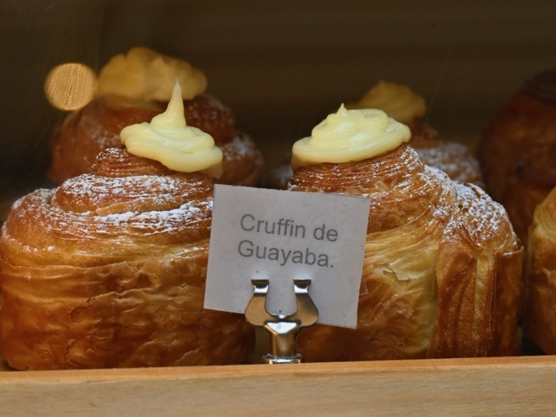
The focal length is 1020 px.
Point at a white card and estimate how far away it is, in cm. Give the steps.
Pixel: (286, 250)
Edge pixels: (210, 242), (362, 257)
Apparent size = sqrt((362 - 210)**2 + (257 - 242)**2) = 153 px
Real size ~ 4.8 cm
Depth = focal length * real size / apparent size = 1020 * 4.8 / 153 = 32.0 cm
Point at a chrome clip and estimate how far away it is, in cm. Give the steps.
Pixel: (282, 322)
Edge pixels: (267, 279), (285, 363)
Apparent size = sqrt((285 - 267)**2 + (363 - 279)**2) = 86 px
Real size ~ 2.7 cm
Depth = focal length * real size / apparent size = 1020 * 2.7 / 86 = 32.0 cm
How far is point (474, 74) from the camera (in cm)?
41.5
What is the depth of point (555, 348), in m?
0.373
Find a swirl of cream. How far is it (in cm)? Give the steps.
Pixel: (349, 137)
Edge pixels: (292, 151), (404, 125)
Apparent size = sqrt((404 - 292)**2 + (151 - 125)**2) = 115 px
Real size ~ 4.0 cm
Depth = focal length * real size / apparent size = 1020 * 4.0 / 115 = 35.5 cm
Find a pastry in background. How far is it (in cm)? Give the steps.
Pixel: (412, 249)
Edge pixels: (337, 113), (472, 355)
Apparent size = sqrt((472 - 337)**2 + (355 - 113)**2) = 277 px
Real size ~ 9.5 cm
Depth = focal length * real size / apparent size = 1020 * 9.5 / 277 = 35.0 cm
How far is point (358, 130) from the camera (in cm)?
35.9
